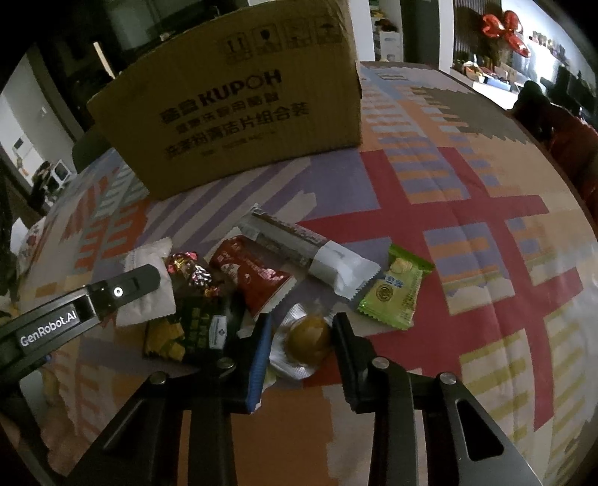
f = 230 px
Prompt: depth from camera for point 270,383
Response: approximately 0.114 m

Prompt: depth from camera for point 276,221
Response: approximately 0.154 m

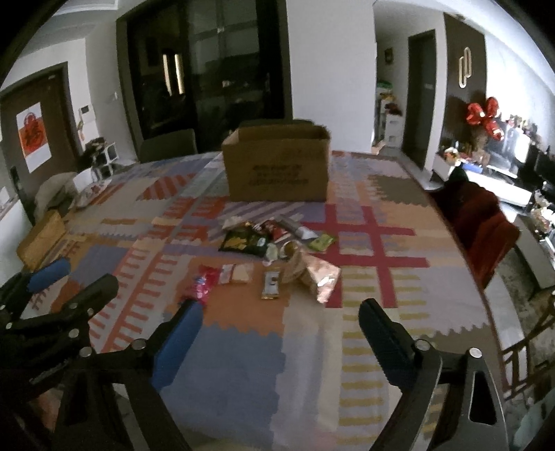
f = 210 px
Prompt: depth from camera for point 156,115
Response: approximately 1.586 m

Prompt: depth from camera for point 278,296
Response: approximately 0.306 m

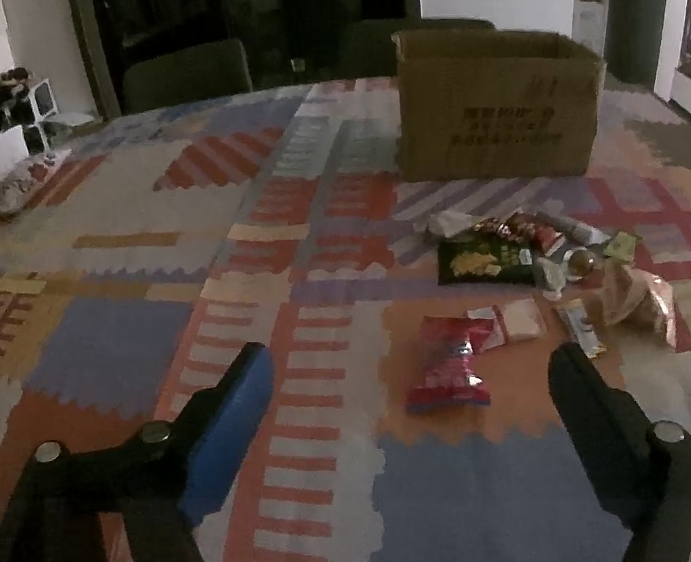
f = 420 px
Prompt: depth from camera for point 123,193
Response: approximately 0.594 m

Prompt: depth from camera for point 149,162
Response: approximately 0.664 m

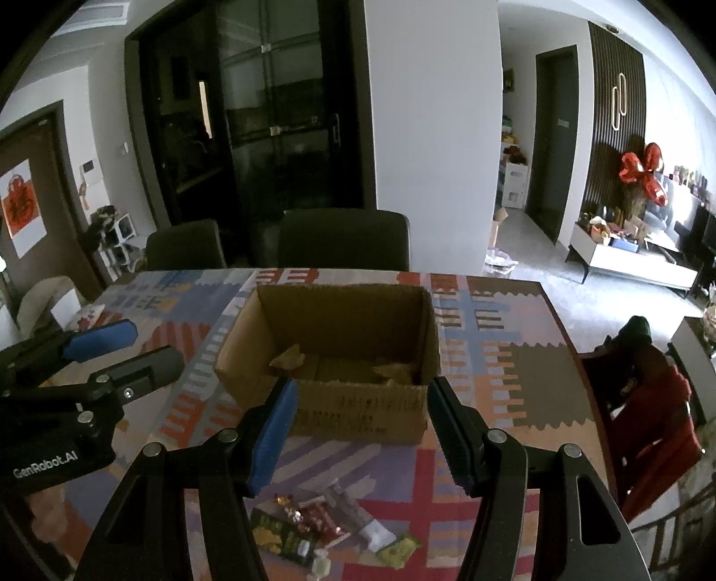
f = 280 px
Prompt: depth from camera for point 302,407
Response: approximately 0.278 m

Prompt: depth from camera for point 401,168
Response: approximately 1.172 m

